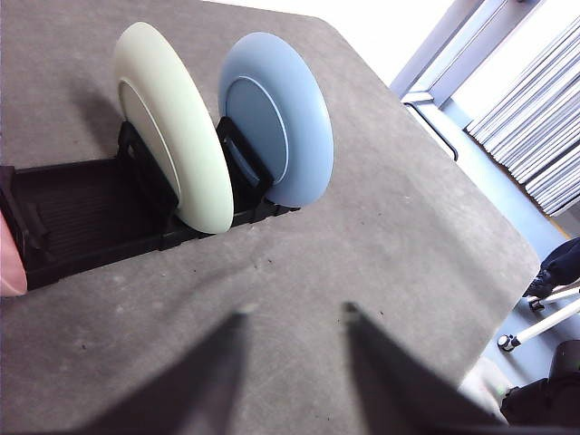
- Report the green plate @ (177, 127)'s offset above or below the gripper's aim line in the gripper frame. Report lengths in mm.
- up: 28 mm
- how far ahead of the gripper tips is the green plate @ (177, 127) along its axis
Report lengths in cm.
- about 19.8 cm
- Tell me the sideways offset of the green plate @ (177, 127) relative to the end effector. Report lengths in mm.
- left: 88 mm
